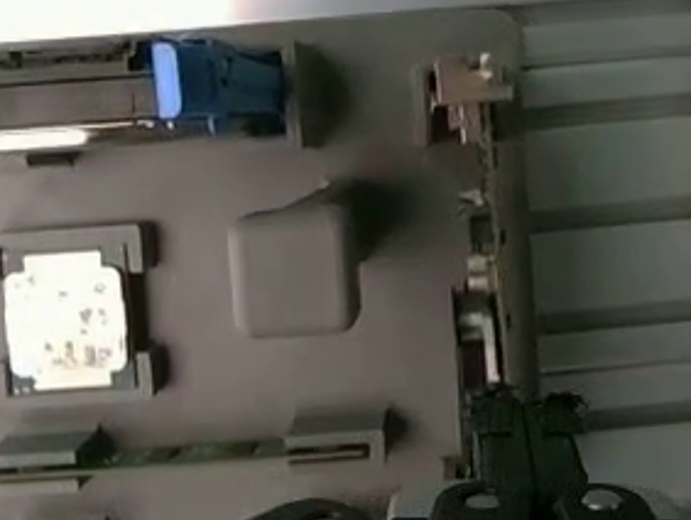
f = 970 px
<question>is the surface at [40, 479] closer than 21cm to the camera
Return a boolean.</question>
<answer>False</answer>
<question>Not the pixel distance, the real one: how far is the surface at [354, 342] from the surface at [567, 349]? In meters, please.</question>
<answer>~0.082m</answer>
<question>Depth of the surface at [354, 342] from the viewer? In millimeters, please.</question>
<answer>~375mm</answer>
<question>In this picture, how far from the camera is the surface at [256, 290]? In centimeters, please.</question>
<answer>~23.2cm</answer>
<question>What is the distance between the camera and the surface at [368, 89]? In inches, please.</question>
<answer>~14.2in</answer>
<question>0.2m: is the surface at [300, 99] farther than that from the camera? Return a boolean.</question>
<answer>True</answer>
